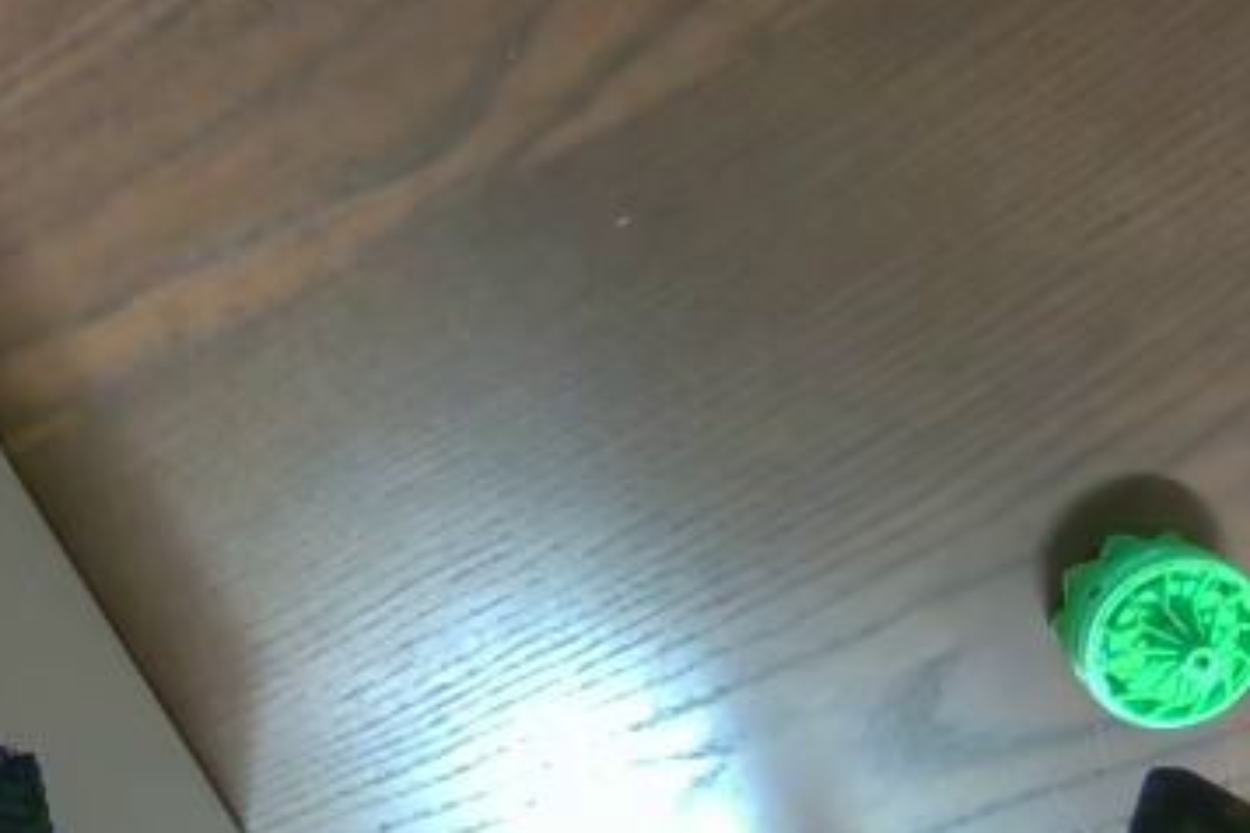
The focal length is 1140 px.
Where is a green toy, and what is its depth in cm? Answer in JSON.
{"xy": [1160, 624], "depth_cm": 30.9}
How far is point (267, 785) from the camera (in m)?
0.35
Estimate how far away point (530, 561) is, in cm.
32.9
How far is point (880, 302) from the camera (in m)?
0.31
